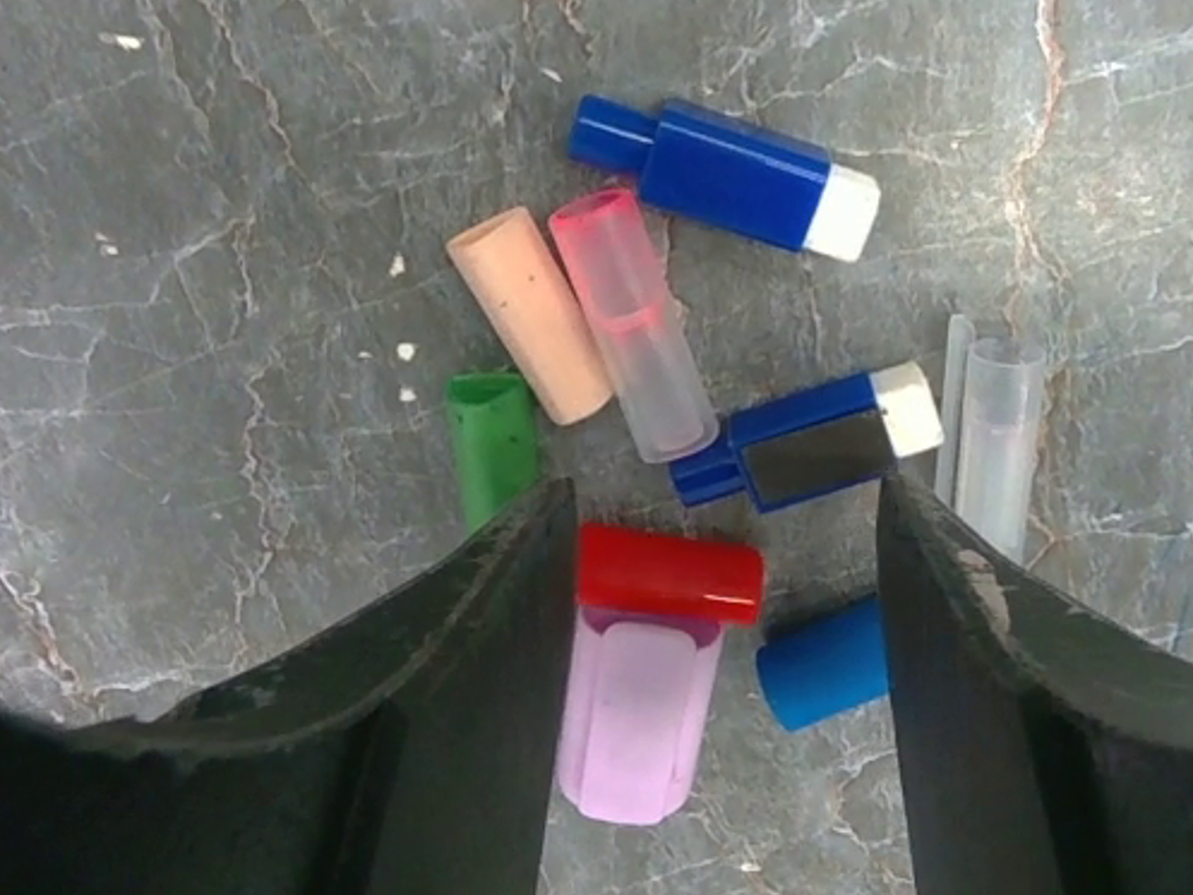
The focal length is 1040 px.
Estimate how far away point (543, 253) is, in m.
0.146
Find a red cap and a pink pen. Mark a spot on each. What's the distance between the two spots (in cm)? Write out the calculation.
Red cap: at (656, 574), depth ≈ 16.0 cm
Pink pen: at (598, 226), depth ≈ 14.1 cm
Offset across the image ≈ 5.1 cm
Depth offset = 16.0 - 14.1 = 1.9 cm
Total distance = sqrt(offset across the image^2 + depth offset^2) = sqrt(5.1^2 + 1.9^2) = 5.4 cm
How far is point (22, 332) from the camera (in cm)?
15.6
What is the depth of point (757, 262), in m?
0.152
